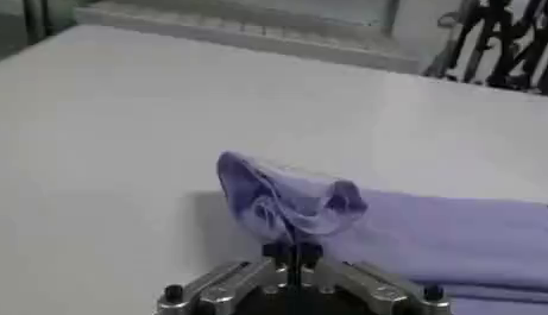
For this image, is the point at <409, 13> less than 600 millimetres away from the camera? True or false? False
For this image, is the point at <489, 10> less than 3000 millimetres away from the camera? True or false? True
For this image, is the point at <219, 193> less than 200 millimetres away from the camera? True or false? False
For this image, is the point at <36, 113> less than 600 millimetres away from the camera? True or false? True
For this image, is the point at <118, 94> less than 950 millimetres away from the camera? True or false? True
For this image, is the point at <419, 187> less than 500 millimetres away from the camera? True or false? True
